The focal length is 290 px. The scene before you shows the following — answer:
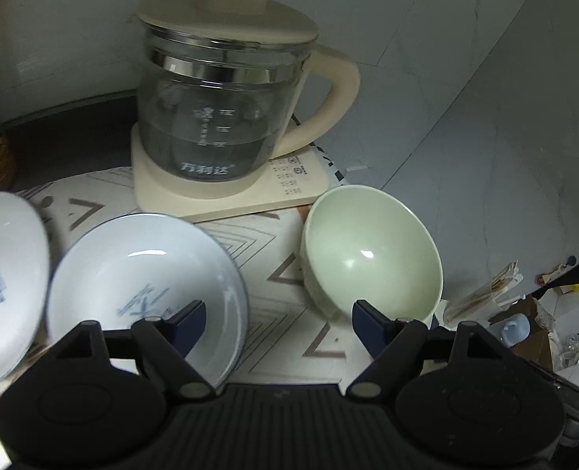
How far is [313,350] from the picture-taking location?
0.849 feet

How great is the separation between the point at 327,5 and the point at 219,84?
0.28 metres

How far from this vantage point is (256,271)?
0.28m

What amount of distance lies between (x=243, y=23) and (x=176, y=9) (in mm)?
56

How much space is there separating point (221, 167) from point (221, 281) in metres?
0.10

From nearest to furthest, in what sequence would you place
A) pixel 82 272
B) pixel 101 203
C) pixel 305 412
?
pixel 305 412 → pixel 82 272 → pixel 101 203

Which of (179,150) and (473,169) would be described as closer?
(179,150)

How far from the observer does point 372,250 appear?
0.33 metres

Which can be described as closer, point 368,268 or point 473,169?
point 368,268

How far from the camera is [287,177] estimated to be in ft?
1.09

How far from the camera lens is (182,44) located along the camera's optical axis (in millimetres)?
153

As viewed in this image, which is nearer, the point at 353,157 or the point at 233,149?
the point at 233,149

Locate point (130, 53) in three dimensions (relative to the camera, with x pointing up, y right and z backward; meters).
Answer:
(0.222, -0.191, -0.263)

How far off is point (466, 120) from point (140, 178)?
2.672ft

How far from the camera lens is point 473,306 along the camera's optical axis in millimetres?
573

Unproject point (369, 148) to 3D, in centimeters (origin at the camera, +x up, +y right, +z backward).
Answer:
(23.1, 21.3, -73.3)

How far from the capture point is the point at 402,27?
15.57 inches

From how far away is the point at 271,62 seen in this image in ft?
0.60

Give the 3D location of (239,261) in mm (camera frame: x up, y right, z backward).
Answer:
(-26, -49, -283)

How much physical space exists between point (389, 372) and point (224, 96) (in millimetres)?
197

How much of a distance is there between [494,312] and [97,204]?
30.33 inches

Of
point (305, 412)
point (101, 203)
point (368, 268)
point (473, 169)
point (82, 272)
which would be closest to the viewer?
point (305, 412)

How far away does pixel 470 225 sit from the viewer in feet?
2.46
